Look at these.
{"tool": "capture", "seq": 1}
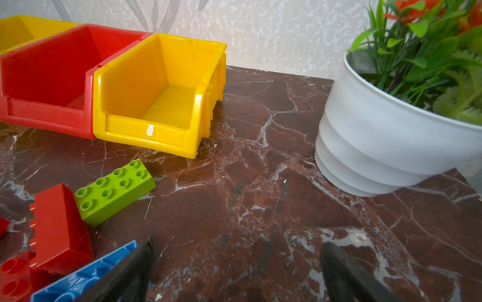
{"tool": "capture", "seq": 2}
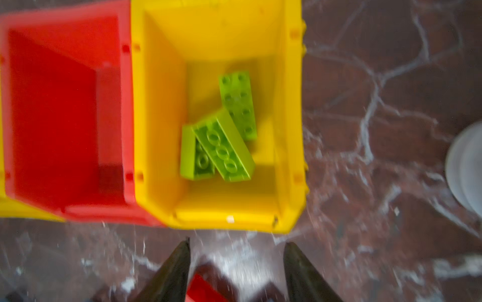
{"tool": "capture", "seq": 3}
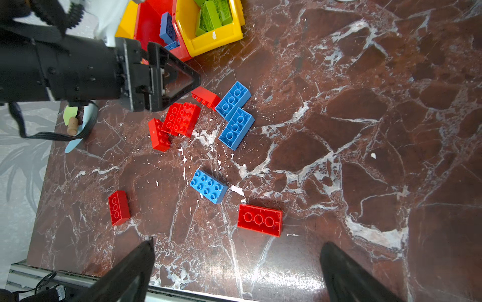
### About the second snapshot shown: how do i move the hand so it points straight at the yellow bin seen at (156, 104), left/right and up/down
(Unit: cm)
6.4 left and 5.9 up

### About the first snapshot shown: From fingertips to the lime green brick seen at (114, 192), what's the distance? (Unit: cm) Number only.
14.0

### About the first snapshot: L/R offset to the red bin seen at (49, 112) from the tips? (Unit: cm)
21.8 left

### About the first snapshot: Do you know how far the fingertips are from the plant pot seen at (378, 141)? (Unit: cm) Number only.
13.8

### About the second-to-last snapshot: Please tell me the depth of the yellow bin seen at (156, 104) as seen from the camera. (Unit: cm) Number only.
13.5

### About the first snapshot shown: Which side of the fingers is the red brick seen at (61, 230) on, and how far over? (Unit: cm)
13.6 left

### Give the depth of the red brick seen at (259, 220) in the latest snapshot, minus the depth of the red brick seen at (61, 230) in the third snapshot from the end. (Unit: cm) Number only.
11.9

